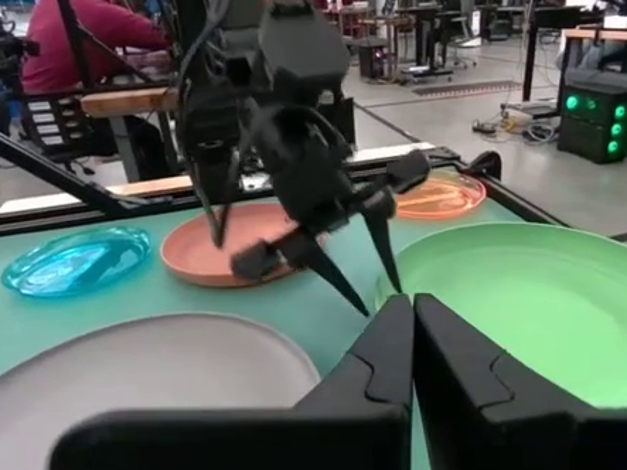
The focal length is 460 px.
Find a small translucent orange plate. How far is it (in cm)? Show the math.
Position in the image: (450, 193)
Endpoints: (404, 195), (486, 195)
Apparent size = 486 - 404 = 82 px
Real size ≈ 11.3 cm
Distance = focal length * real size / apparent size = 460 * 11.3 / 82 = 63.4 cm
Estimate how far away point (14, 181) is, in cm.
309.0
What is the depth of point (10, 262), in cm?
54.3
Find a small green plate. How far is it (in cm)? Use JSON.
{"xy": [579, 303], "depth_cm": 42.6}
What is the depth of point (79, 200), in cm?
67.7
